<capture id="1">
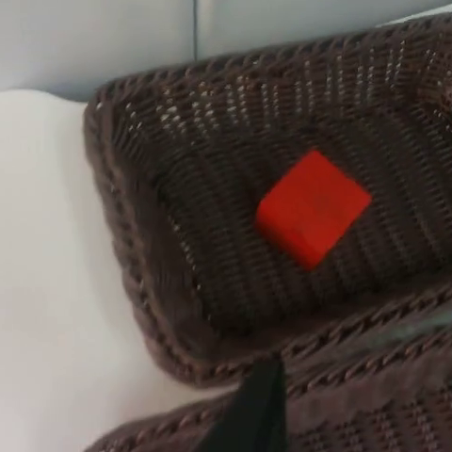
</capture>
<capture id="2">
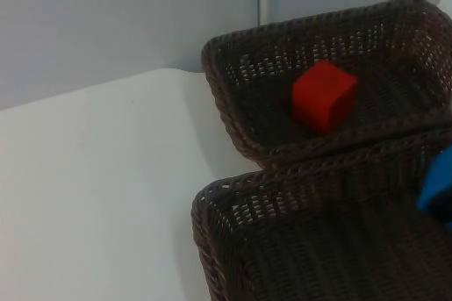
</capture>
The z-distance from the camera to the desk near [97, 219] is 54.9 centimeters.
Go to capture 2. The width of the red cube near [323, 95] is 7.1 centimeters.
